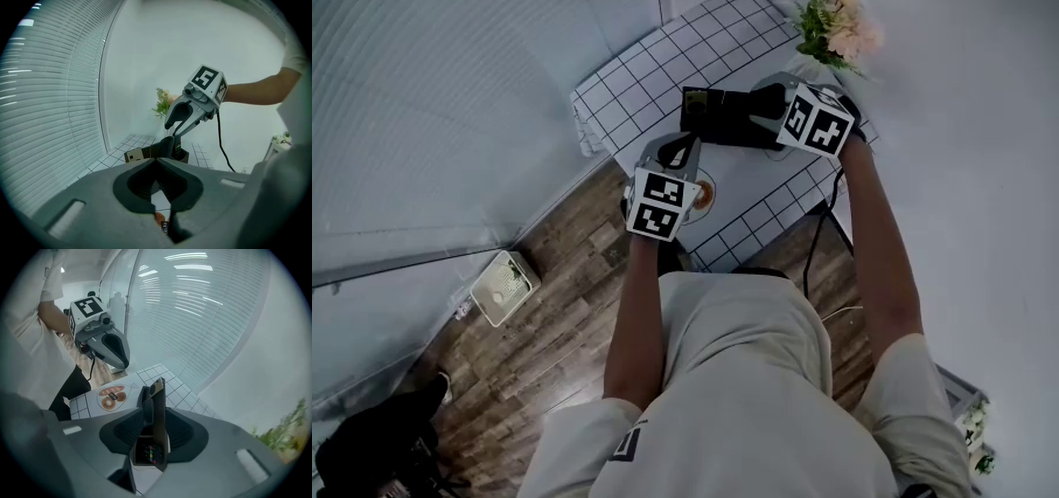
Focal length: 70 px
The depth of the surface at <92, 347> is twelve centimetres.
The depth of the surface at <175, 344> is forty-six centimetres.
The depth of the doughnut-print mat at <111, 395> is thirty-one centimetres.
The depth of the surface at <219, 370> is twenty-eight centimetres.
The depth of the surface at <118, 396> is thirty-one centimetres.
